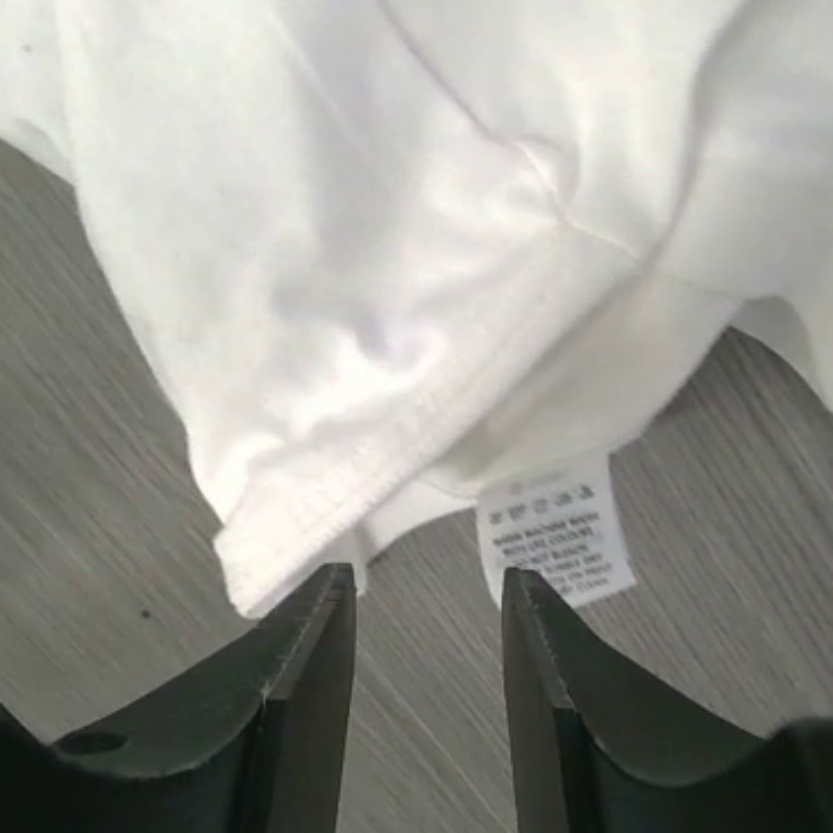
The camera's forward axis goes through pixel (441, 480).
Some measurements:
If the gripper had to move its fingertip point to the care label, what x, y, z displacement in meters along the camera axes (x right, y up, z forward) would that be?
Answer:
(0.025, 0.010, 0.026)
